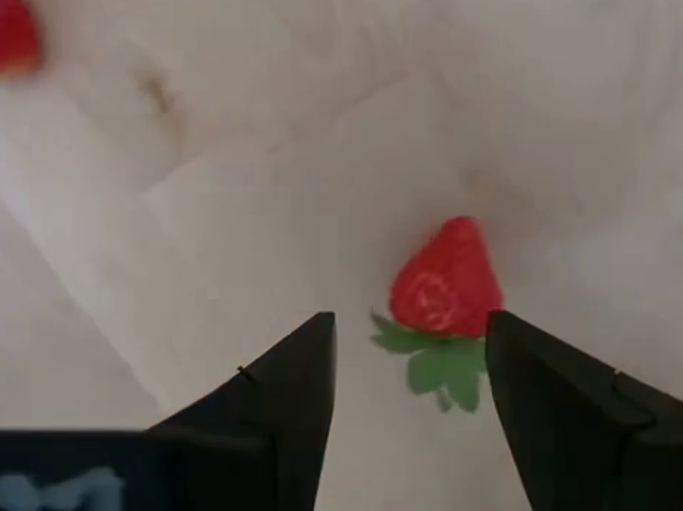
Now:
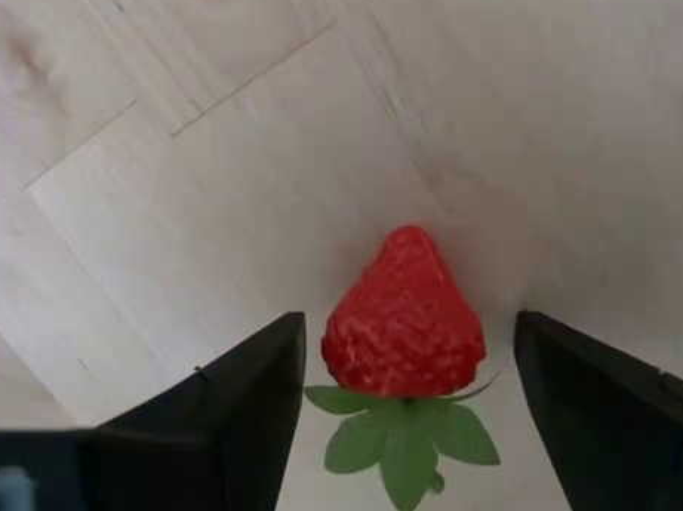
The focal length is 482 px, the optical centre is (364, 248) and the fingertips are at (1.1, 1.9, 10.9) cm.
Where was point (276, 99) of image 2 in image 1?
[358, 126]
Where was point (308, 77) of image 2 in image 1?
[386, 110]
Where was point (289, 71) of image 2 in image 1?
[372, 105]
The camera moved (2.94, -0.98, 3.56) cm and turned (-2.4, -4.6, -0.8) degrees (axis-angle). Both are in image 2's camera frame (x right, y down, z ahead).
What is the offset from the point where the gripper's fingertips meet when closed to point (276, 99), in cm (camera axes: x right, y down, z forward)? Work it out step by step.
Match in image 1: (358, 126)
Lens distortion: small
Corrected for the turn = (358, 126) rotated by (2.4, 4.6, 0.8) degrees = (399, 104)
Parallax in x = 399 − 276 = 123 px
Pixels from centre = 399 − 364 = 35 px
Depth = (focal length × move right − pixels from centre × move ahead) / parallax = (482 × 2.94 − 35 × 3.56) / 123 = (1417.08 − 124.6) / 123 = 1292.48 / 123 = 10.5 cm
Right of the camera = (x − centre x) × depth / focal length = (276 − 364) × 10.5 / 482 = -1.9 cm
Down from the camera = (y − centre y) × depth / focal length = (99 − 248) × 10.5 / 482 = -3.2 cm
Offset = (right, down, depth) − fingertips = (-1.9, -3.2, 10.5) − (1.1, 1.9, 10.9) = (-3.0, -5.1, -0.4) cm
Between the fingers? no
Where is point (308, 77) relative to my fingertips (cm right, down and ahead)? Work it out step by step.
Match in image 1: (386, 110)
Lens distortion: small
Corrected for the turn = (386, 110) rotated by (2.4, 4.6, 0.8) degrees = (428, 87)
Parallax in x = 428 − 308 = 120 px
Pixels from centre = 428 − 364 = 64 px
Depth = (focal length × move right − pixels from centre × move ahead) / parallax = (482 × 2.94 − 64 × 3.56) / 120 = (1417.08 − 227.84) / 120 = 1189.24 / 120 = 9.9 cm
Right of the camera = (x − centre x) × depth / focal length = (308 − 364) × 9.9 / 482 = -1.2 cm
Down from the camera = (y − centre y) × depth / focal length = (77 − 248) × 9.9 / 482 = -3.5 cm
Offset = (right, down, depth) − fingertips = (-1.2, -3.5, 9.9) − (1.1, 1.9, 10.9) = (-2.3, -5.4, -1.0) cm
Between the fingers? no
